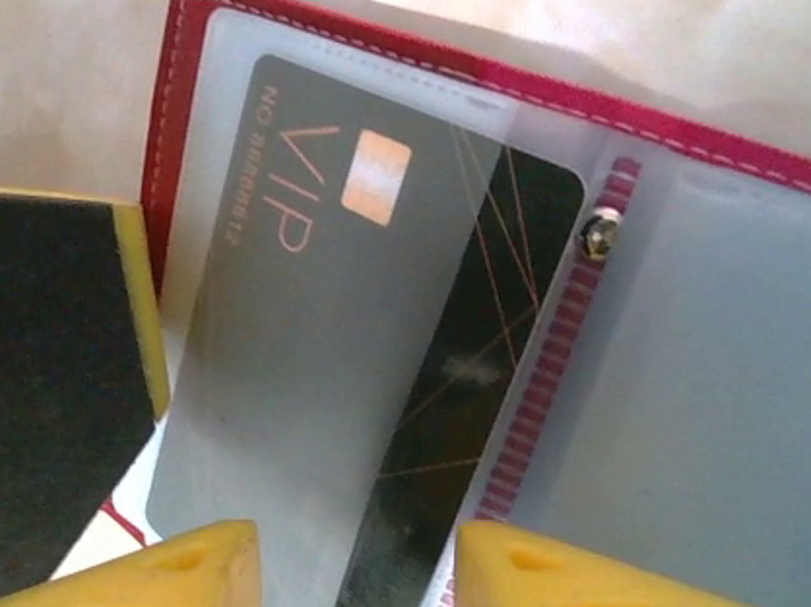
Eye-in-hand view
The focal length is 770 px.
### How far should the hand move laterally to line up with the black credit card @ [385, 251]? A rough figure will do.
right 4 mm

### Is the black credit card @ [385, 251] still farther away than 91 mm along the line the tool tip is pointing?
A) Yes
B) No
B

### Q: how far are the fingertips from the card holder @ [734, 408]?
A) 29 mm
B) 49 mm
B

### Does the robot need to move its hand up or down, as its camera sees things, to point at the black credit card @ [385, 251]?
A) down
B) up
B

